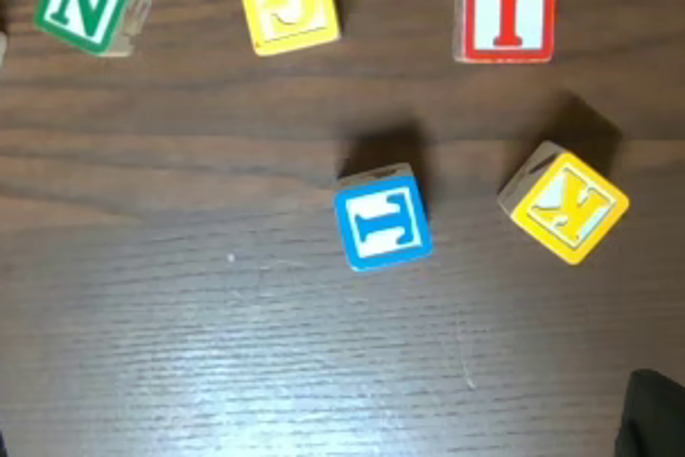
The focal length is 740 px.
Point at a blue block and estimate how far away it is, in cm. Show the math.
Location: (378, 207)
Endpoints: (372, 181), (393, 262)
Span in the image = √((393 - 372)² + (262 - 181)²) = 84 px
Actual span ≈ 3.1 cm
Depth = focal length × actual span / span in the image = 740 × 3.1 / 84 = 27.3 cm
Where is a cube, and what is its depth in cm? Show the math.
Location: (559, 200)
Endpoints: (536, 236), (590, 167)
Span in the image = √((590 - 536)² + (236 - 167)²) = 88 px
Actual span ≈ 3.0 cm
Depth = focal length × actual span / span in the image = 740 × 3.0 / 88 = 25.2 cm
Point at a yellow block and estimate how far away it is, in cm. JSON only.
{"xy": [288, 3], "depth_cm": 25.4}
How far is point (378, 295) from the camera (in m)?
0.30
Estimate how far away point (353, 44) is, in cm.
28.4
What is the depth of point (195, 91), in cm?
29.4
